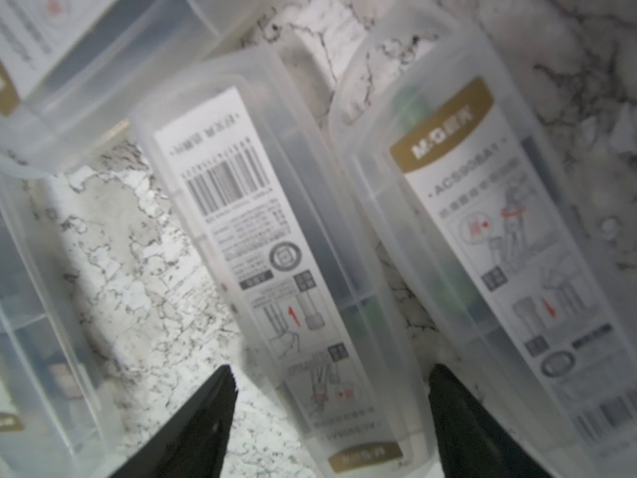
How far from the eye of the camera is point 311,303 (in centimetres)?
7.3

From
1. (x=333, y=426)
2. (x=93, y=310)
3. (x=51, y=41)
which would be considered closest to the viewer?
(x=51, y=41)

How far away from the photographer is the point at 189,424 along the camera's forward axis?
0.071 metres

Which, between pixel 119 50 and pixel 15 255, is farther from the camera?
pixel 15 255

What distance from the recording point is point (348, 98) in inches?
2.98

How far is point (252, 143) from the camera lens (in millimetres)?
66

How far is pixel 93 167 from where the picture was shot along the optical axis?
9.1 centimetres

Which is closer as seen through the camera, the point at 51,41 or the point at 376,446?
the point at 51,41

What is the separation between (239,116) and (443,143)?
0.049 m

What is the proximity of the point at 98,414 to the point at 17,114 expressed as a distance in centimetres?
10.2

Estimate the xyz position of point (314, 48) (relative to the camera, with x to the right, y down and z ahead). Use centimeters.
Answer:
(-0.1, -5.0, 7.3)

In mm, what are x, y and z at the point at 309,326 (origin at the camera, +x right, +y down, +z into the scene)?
(-2, 22, 75)

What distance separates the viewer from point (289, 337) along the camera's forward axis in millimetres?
76

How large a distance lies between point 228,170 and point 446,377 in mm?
89

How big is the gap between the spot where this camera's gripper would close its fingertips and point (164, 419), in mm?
76

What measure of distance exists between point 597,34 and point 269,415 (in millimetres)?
154

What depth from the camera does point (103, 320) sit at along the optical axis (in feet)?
0.353

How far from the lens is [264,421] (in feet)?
0.367

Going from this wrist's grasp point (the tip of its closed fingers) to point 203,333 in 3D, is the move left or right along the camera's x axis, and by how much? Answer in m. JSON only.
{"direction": "left", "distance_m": 0.048}

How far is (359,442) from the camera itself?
0.277ft

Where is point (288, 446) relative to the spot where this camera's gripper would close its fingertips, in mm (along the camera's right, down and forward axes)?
(-17, 32, 17)

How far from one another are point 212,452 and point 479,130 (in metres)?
0.107

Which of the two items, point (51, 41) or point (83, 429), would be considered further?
point (83, 429)

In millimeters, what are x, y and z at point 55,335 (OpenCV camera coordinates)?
(-92, 32, 99)

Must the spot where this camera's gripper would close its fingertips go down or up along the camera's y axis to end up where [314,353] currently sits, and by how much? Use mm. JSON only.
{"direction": "up", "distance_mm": 18}

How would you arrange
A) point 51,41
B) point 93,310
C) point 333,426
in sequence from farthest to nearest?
point 93,310 → point 333,426 → point 51,41

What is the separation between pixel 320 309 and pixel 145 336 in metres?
0.077
